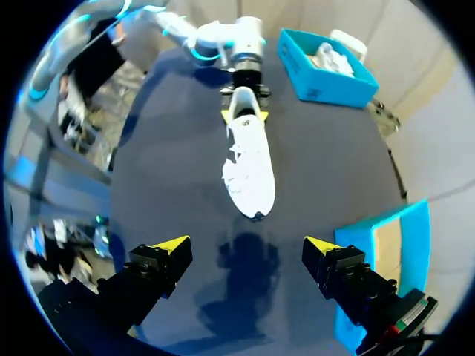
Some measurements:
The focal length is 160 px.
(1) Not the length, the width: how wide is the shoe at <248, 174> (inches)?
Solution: ~3.6 inches
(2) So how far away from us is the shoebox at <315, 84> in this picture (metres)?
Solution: ~0.371 metres
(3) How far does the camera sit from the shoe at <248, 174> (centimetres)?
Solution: ~30.0 centimetres
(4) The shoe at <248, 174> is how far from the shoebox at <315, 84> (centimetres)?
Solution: ~35.2 centimetres
